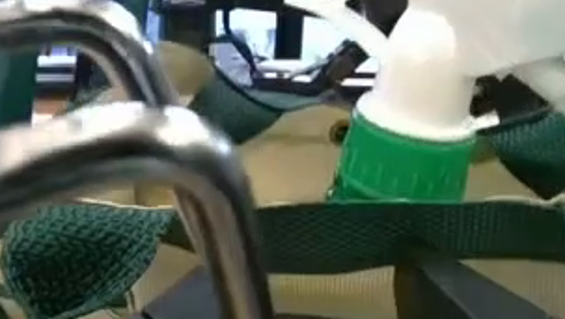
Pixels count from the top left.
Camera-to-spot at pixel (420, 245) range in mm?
101 mm.
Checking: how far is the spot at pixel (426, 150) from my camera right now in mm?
136 mm.
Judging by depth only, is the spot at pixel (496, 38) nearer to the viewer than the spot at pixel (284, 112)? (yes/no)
Yes.
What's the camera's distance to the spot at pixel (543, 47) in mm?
128 mm.
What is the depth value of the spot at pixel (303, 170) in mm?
274 mm.
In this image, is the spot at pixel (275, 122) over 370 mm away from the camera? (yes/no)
No.
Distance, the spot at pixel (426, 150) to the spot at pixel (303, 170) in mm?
140 mm.
